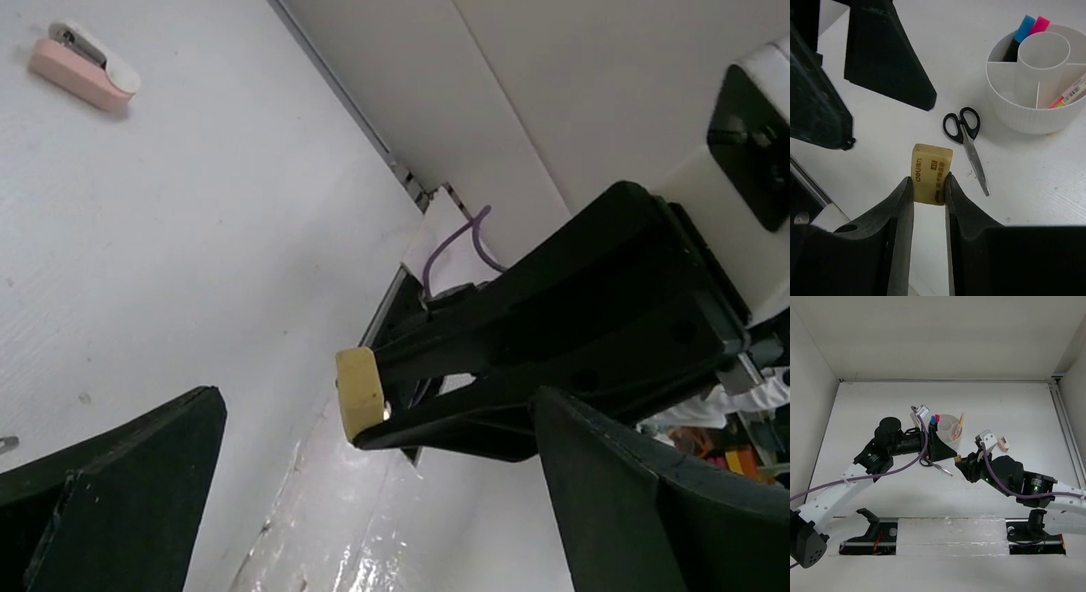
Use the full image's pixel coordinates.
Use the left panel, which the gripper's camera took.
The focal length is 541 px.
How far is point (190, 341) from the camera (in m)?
0.412
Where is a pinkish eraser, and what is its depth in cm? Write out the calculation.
Location: (82, 68)
Edges: (71, 94), (99, 43)
Apparent size = sqrt((99 - 71)^2 + (94 - 43)^2) = 58 px
Physical size ≈ 4.3 cm
Depth = focal length * physical size / apparent size = 541 * 4.3 / 58 = 40.1 cm
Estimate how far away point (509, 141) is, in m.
0.719
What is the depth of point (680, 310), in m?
0.163
